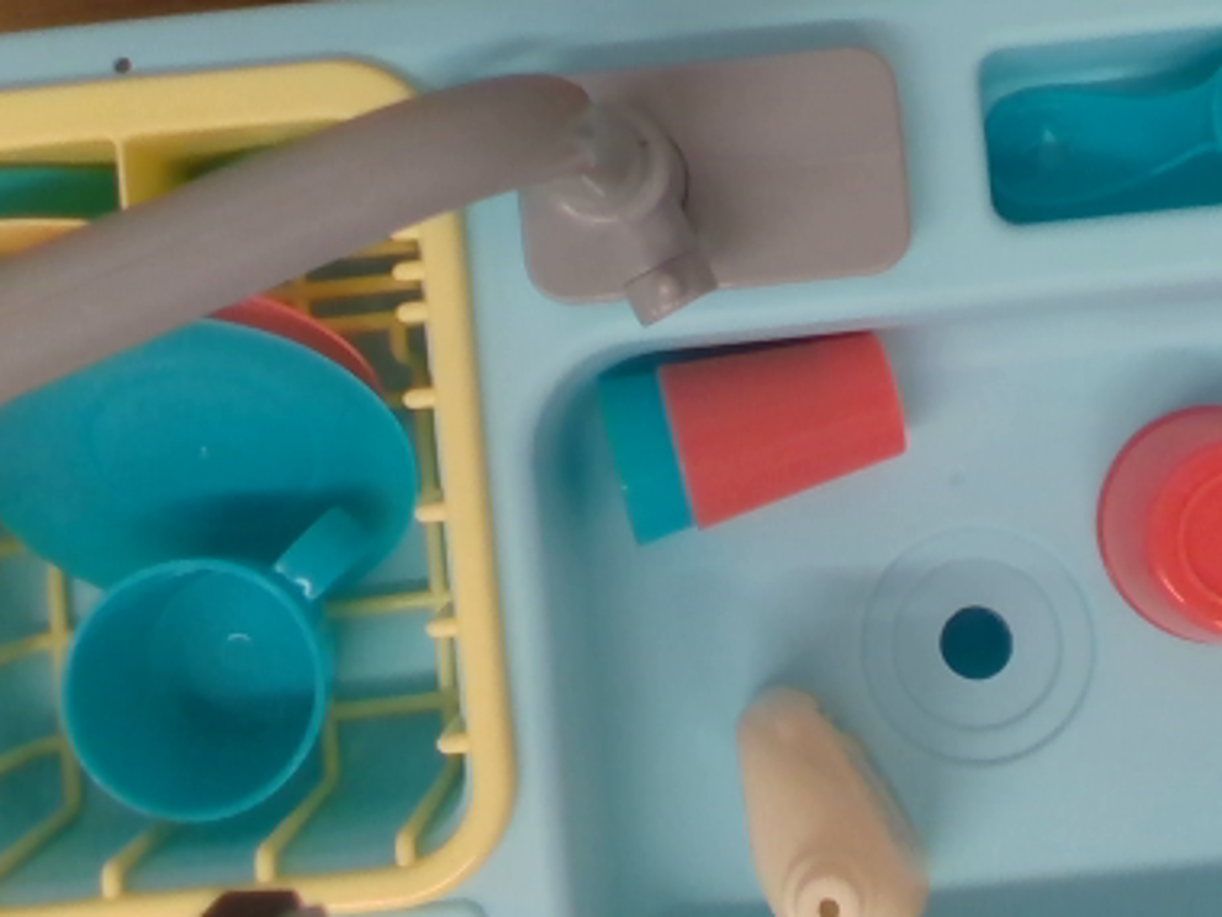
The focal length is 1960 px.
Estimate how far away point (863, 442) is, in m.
0.468
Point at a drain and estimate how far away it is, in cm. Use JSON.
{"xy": [975, 622], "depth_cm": 49.4}
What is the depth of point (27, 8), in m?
0.550
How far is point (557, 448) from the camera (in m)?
0.454
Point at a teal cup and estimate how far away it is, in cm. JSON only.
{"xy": [197, 670], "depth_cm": 48.3}
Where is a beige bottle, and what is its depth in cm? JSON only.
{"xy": [831, 841], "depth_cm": 40.7}
